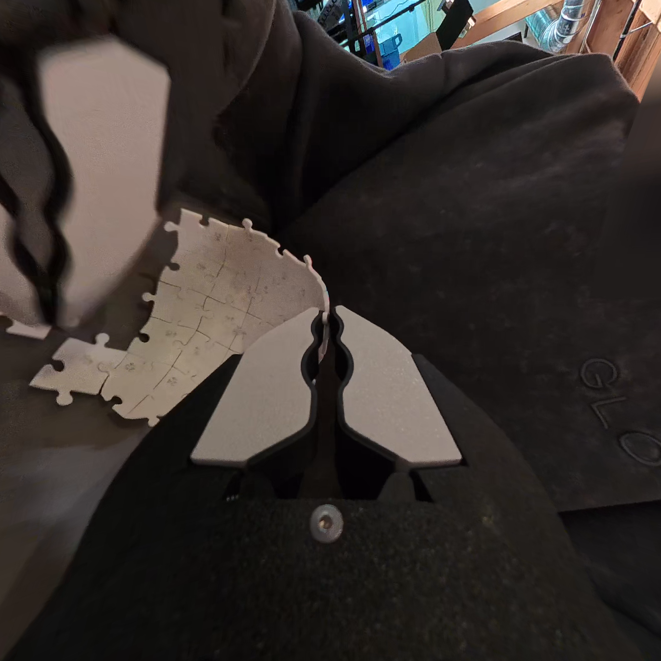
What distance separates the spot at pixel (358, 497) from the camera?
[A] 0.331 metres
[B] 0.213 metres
[B]
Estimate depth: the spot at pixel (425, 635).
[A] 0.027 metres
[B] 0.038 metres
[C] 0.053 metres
[B]
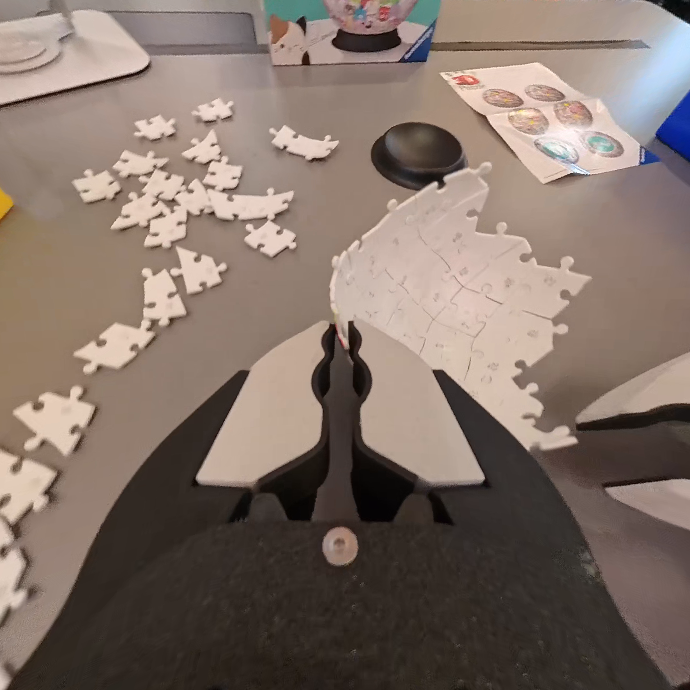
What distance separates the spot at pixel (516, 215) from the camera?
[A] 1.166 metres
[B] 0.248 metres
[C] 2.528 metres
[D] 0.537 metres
[B]
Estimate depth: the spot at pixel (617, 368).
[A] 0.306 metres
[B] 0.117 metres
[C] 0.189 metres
[C]
